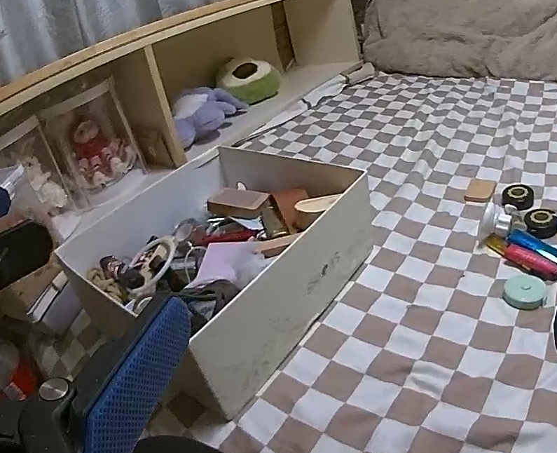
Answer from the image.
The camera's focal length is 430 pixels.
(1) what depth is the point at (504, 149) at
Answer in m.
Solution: Depth: 0.683 meters.
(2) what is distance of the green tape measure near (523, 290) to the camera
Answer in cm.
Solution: The green tape measure near (523, 290) sits about 40.8 centimeters away.
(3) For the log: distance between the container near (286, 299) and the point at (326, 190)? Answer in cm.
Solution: That's roughly 19.4 centimeters.
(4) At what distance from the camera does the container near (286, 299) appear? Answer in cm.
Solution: Estimated at 41.9 centimeters.
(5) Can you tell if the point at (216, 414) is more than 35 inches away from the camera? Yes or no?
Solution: no
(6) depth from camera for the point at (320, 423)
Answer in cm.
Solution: About 35.9 centimeters.
